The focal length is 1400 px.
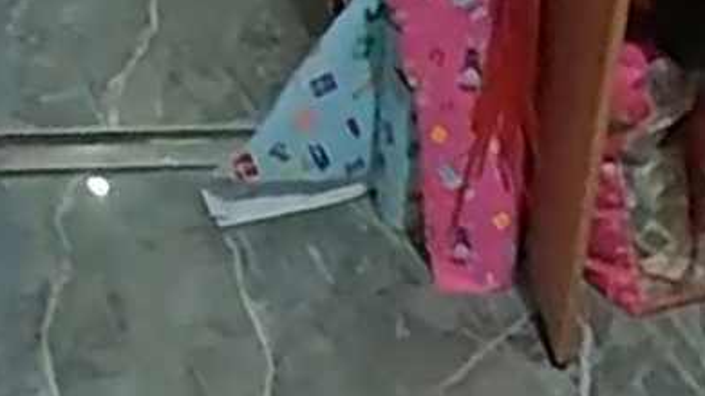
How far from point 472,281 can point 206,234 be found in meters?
0.407

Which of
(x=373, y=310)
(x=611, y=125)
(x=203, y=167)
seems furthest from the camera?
(x=203, y=167)

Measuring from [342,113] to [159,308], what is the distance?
0.395 meters

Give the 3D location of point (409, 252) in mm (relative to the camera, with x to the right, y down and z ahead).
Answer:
(86, 83, 2134)

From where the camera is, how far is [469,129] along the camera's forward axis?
1939 millimetres

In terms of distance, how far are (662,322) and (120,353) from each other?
77.4 centimetres

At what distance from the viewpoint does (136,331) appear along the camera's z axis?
191.6 cm

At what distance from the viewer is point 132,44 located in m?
2.505

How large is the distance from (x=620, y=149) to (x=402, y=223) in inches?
16.03

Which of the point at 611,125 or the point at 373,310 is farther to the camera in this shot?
the point at 373,310

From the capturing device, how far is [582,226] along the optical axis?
1936 mm

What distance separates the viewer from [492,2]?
1.848m

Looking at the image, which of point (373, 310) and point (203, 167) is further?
point (203, 167)

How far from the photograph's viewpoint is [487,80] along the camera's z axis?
1.903 metres

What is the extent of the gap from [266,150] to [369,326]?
1.026 feet

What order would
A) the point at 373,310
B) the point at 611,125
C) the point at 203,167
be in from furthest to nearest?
the point at 203,167 > the point at 373,310 > the point at 611,125

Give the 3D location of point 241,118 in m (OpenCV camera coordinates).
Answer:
(-0.188, -0.134, 2.369)

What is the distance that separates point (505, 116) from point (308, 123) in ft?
1.032

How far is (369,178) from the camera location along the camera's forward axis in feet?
6.994

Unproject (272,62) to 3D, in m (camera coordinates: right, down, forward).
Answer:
(-0.144, -0.242, 2.504)

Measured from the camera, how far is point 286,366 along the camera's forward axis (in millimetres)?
1890

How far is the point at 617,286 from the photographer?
1.987 meters

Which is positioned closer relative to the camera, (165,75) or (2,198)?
(2,198)
